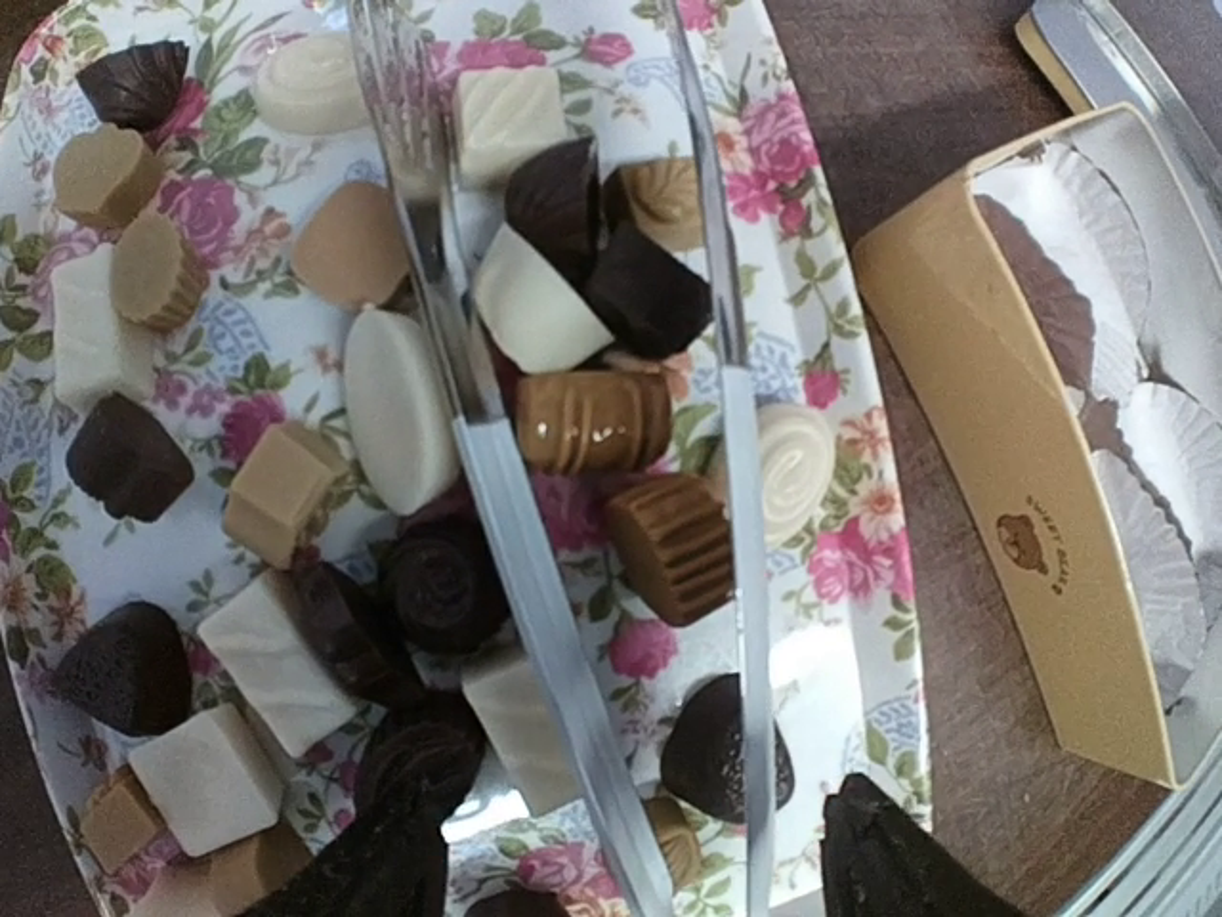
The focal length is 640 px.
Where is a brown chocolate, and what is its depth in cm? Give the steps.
Pixel: (583, 421)
Edges: (518, 424), (671, 419)
Size in pixels = √((671 − 518)² + (424 − 419)²) = 153 px
Real size ≈ 3.0 cm
Distance = focal length × real size ÷ size in pixels = 640 × 3.0 ÷ 153 = 12.5 cm
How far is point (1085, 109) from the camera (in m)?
0.178
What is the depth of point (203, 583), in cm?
12.0
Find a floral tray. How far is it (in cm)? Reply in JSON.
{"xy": [252, 363], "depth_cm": 12.5}
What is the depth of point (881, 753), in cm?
15.0
